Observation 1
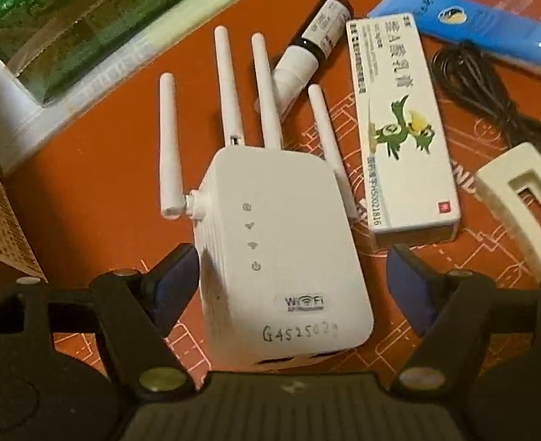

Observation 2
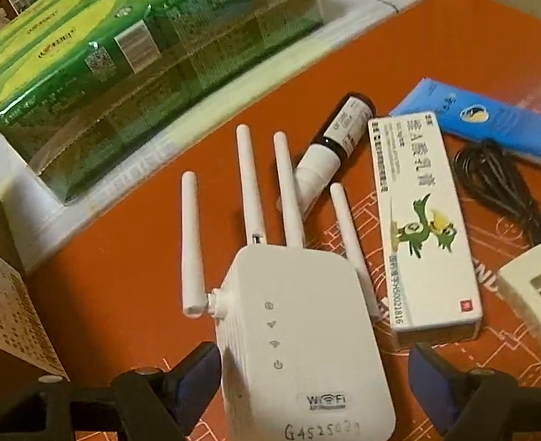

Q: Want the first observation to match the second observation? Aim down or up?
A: up
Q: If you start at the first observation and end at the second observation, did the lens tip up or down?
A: up
